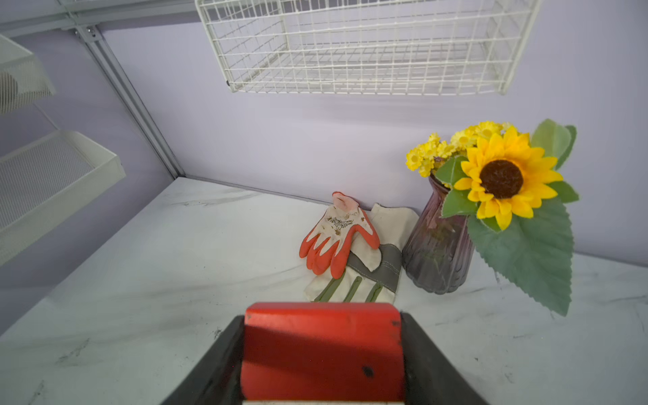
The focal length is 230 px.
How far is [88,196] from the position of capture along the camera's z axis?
1.445 ft

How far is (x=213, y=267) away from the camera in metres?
0.469

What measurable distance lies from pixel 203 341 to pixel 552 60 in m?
0.614

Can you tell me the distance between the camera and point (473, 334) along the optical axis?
336mm

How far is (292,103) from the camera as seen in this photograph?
0.443 metres

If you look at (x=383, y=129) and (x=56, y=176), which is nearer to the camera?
(x=383, y=129)

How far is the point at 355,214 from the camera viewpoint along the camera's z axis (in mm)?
481

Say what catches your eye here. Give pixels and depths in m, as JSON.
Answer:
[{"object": "purple vase", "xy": [437, 255], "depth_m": 0.333}, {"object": "red block", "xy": [323, 350], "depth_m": 0.083}]

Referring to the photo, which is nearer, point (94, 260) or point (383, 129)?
point (383, 129)

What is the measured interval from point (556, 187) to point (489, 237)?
0.207 ft

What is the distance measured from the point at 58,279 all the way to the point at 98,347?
25.4cm

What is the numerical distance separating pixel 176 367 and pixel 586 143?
66.8 cm

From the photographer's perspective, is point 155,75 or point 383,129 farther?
point 155,75

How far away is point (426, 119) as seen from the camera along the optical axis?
0.373 metres

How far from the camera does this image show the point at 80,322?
0.422 metres

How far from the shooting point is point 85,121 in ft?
1.705

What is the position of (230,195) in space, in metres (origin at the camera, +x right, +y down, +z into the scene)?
(-0.242, 0.001, 0.617)

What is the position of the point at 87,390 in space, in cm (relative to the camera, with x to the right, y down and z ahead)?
(-35.2, 27.7, 34.5)
